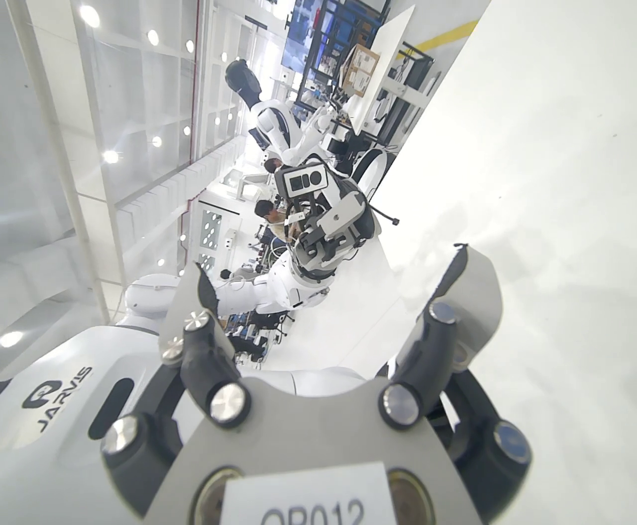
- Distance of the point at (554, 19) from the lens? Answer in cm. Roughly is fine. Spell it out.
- twenty-six centimetres
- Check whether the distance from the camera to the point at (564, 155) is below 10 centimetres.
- no
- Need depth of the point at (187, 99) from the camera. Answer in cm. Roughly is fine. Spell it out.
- four hundred ninety-four centimetres
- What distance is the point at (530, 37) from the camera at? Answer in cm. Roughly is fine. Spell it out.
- twenty-nine centimetres
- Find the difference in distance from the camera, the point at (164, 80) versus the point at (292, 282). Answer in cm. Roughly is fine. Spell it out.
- three hundred ninety-two centimetres
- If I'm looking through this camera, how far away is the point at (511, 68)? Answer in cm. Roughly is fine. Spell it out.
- thirty centimetres
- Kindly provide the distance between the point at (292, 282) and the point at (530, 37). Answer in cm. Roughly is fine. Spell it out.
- forty-six centimetres
